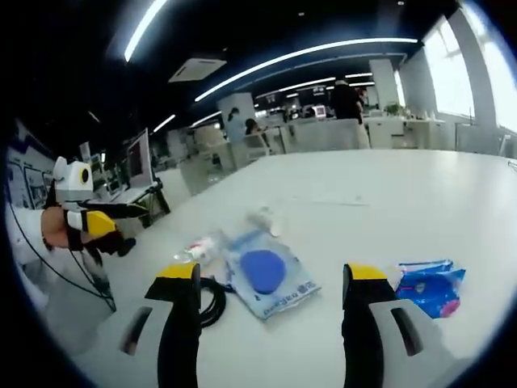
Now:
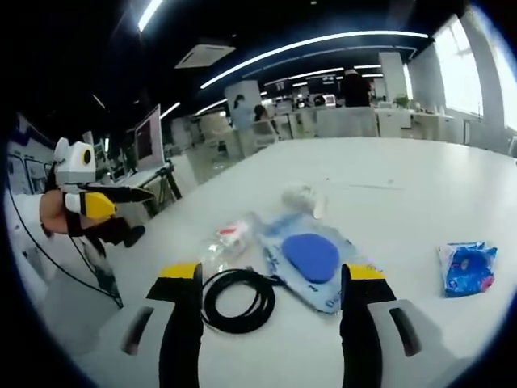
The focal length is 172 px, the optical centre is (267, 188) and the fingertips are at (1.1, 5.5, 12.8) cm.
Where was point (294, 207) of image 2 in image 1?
[257, 225]
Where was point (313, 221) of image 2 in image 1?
[270, 239]
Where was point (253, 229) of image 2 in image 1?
[219, 245]
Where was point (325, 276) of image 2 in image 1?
[270, 288]
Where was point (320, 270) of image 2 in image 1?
[266, 282]
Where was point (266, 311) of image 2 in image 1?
[217, 315]
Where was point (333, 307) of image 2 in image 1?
[267, 315]
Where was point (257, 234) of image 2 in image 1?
[222, 249]
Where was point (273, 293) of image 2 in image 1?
[225, 299]
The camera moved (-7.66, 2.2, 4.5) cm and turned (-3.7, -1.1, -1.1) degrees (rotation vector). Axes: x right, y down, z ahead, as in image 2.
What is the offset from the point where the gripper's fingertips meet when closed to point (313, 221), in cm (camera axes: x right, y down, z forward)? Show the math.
In image 1: (270, 239)
Lens distortion: small
Corrected for the turn = (270, 239) rotated by (3.7, 1.1, 1.1) degrees = (272, 227)
Disparity in x = 272 - 313 = -41 px
Pixels from centre = 272 - 267 = 5 px
Depth = (focal length · move right - pixels from centre · move ahead) / disparity = (172 · (-7.66) - 5 · 4.5) / (-41) = (-1317.52 - 22.5) / (-41) = -1340.02 / (-41) = 32.7 cm
Right of the camera ≈ 9.1 cm
Down from the camera ≈ 6.5 cm
From the fingertips = (right, down, depth) - fingertips = (9.1, 6.5, 32.7) - (1.1, 5.5, 12.8) = (8.0, 1.0, 19.9) cm
Would closing now pinch that exact spot? no
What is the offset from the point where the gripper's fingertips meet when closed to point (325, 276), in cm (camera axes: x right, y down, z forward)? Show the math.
In image 1: (270, 288)
Lens distortion: too large to triangulate
Depth by eye ≈ 20.7 cm
Right of the camera ≈ 8.1 cm
Down from the camera ≈ 12.3 cm
From the fingertips = (right, down, depth) - fingertips = (8.1, 12.3, 20.7) - (1.1, 5.5, 12.8) = (7.0, 6.8, 7.9) cm
Would closing now pinch that exact spot? no
